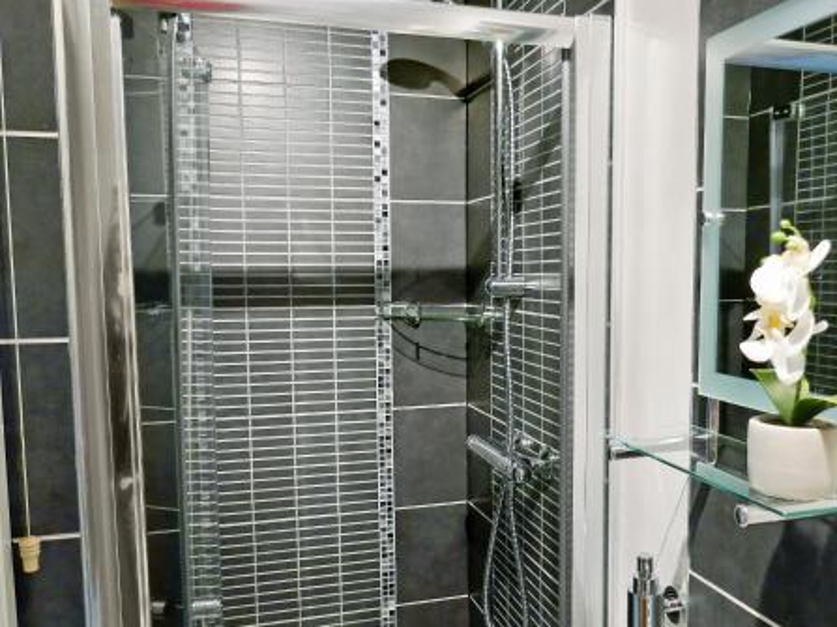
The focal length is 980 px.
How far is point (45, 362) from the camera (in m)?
1.25
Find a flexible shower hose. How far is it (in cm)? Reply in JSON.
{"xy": [510, 483], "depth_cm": 174.1}
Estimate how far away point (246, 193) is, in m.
1.86
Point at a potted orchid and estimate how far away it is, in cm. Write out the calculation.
Location: (783, 345)
Endpoints: (783, 221), (800, 498)
Size in pixels = √((800 - 783)² + (498 - 221)²) = 278 px
Real size ≈ 27.7 cm
Distance from the camera = focal length · real size / size in pixels = 980 · 27.7 / 278 = 97.6 cm
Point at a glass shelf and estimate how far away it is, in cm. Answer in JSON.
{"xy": [733, 474], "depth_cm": 107.1}
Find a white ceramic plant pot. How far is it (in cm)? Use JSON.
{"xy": [794, 459], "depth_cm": 96.6}
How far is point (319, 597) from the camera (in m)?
1.99
